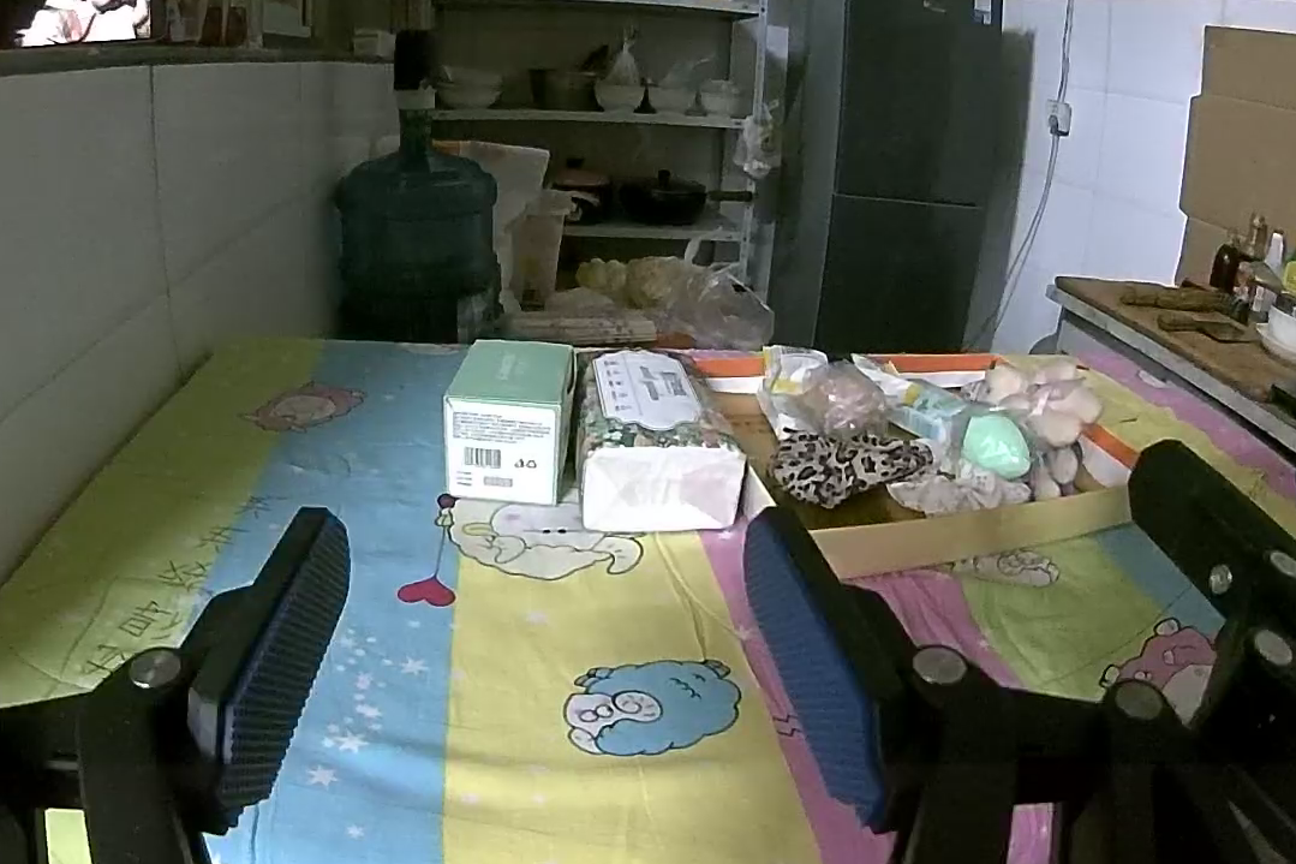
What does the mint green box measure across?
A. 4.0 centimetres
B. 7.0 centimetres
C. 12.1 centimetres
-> B
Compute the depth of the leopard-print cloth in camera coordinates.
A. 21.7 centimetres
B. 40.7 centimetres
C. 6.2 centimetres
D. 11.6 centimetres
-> B
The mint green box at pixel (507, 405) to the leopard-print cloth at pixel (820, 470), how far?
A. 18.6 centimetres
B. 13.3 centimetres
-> A
